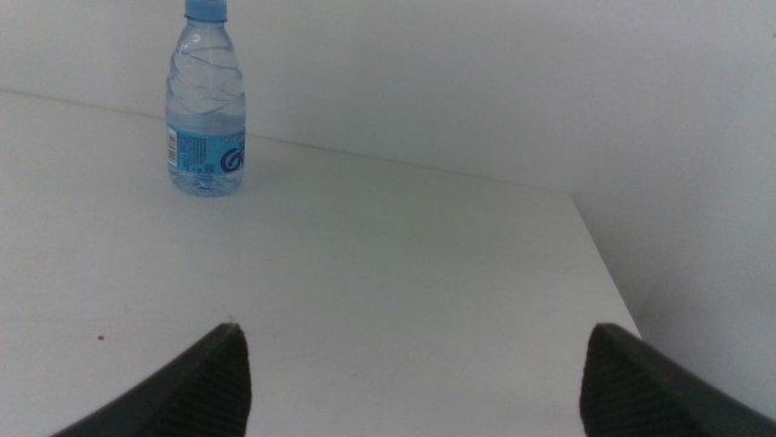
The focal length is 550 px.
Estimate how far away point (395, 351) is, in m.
0.372
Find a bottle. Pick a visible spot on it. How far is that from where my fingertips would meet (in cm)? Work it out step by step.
Where the fingertips would meet: pixel (418, 364), depth ≈ 11.9 cm
Bottle: pixel (206, 109), depth ≈ 46.4 cm
Ahead = object depth - fingertip depth = 46.4 - 11.9 = 34.5 cm
Right of the fingertips ≈ -15.9 cm
Down from the fingertips ≈ -12.2 cm
Total distance = √(ahead² + right² + down²) = √(34.5² + (-15.9)² + (-12.2)²) = 39.9 cm
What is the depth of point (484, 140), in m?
0.640
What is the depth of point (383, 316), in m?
0.401
